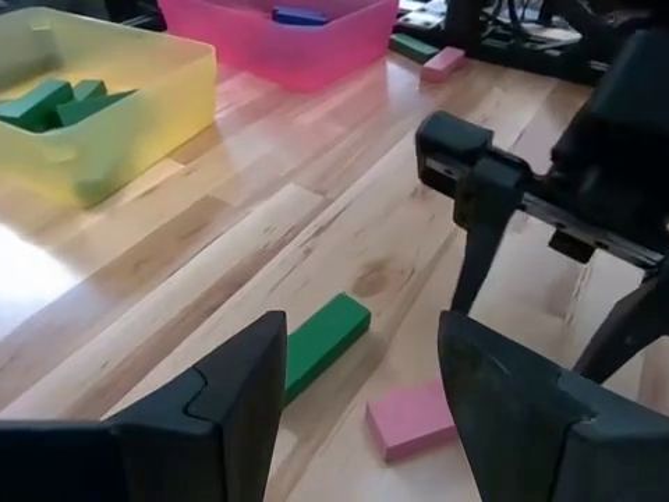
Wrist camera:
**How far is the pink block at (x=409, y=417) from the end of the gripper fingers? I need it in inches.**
About 5.1 inches.

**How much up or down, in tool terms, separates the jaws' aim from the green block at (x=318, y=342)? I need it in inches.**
2.8 inches down.

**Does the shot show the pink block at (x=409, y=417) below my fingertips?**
Yes.

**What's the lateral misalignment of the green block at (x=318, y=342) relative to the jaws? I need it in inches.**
0.6 inches to the left.

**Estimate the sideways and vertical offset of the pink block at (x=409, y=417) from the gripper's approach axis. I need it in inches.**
1.2 inches to the right, 3.7 inches down.

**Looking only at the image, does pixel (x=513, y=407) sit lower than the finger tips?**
Yes.

